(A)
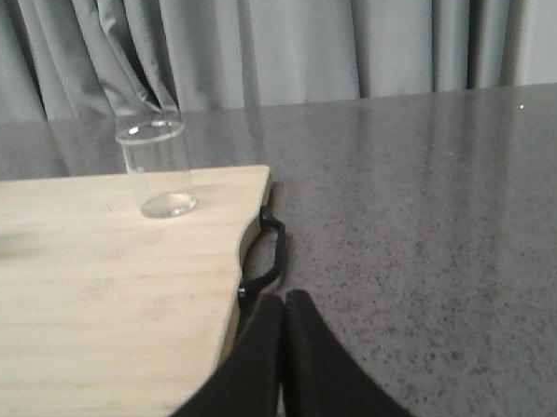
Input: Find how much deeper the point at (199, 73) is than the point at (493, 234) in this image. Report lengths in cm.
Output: By about 42.2 cm.
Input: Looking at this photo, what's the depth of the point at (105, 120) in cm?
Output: Estimated at 74.0 cm.
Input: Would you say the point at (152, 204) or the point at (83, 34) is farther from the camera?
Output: I think the point at (83, 34).
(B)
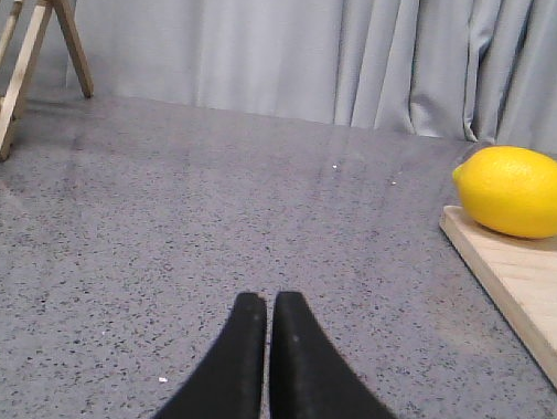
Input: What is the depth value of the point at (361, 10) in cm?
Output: 71.9 cm, roughly.
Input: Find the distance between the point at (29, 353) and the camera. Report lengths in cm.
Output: It's roughly 24.6 cm from the lens.
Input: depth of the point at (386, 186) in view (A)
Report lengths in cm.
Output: Roughly 40.0 cm from the viewpoint.
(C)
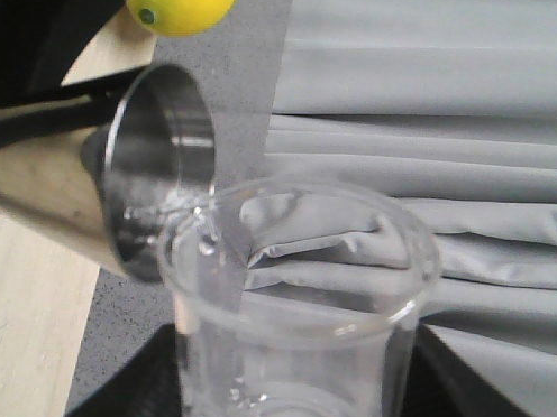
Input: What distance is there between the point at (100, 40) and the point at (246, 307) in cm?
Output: Just about 22.1 cm.
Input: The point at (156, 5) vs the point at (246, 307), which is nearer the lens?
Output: The point at (246, 307) is closer to the camera.
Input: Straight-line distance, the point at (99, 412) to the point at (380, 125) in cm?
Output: Around 64.7 cm, point to point.
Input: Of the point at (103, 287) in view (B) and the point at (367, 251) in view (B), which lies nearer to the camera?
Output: The closer one is the point at (103, 287) in view (B).
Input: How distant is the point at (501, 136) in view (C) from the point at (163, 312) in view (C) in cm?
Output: It comes to 44.0 cm.
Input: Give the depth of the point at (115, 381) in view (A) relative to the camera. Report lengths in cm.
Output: I'd estimate 19.9 cm.
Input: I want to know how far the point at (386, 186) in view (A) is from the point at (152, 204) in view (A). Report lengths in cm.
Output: approx 19.7 cm
